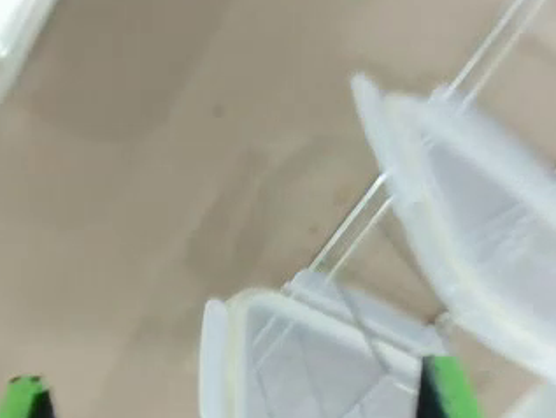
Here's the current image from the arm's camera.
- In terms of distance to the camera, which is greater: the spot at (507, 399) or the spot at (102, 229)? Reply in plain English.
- Between the spot at (507, 399) and the spot at (102, 229), the object deeper in the scene is the spot at (507, 399).
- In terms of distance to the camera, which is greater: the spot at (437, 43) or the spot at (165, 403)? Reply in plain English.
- Between the spot at (437, 43) and the spot at (165, 403), the object deeper in the scene is the spot at (165, 403).
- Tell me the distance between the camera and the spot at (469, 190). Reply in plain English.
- By my estimate, the spot at (469, 190) is 31.7 centimetres from the camera.
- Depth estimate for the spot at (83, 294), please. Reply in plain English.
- The picture puts the spot at (83, 294) at a depth of 32.2 centimetres.
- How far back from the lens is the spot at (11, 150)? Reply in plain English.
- The distance from the camera to the spot at (11, 150) is 28.6 centimetres.
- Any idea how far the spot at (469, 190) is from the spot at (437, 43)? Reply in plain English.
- The distance from the spot at (469, 190) to the spot at (437, 43) is 7.7 centimetres.
